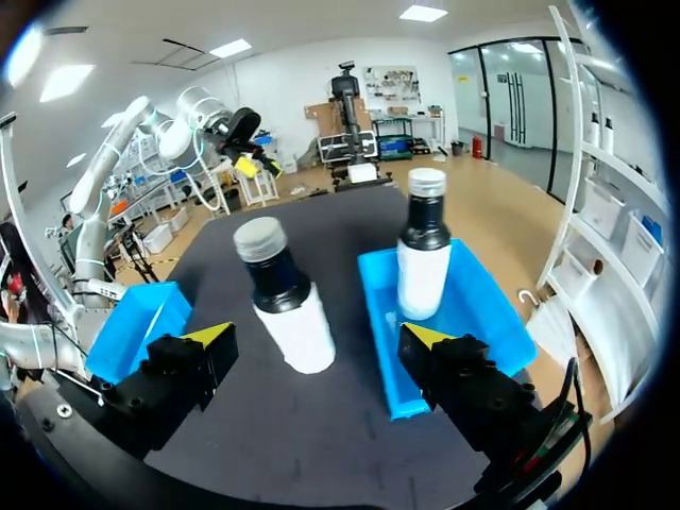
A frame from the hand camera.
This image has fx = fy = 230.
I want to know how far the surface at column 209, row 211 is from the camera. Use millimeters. 3033mm
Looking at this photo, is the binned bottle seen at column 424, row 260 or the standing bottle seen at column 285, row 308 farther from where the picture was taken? the binned bottle
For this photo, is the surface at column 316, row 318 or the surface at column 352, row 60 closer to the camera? the surface at column 316, row 318
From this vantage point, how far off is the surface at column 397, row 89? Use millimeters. 3390mm
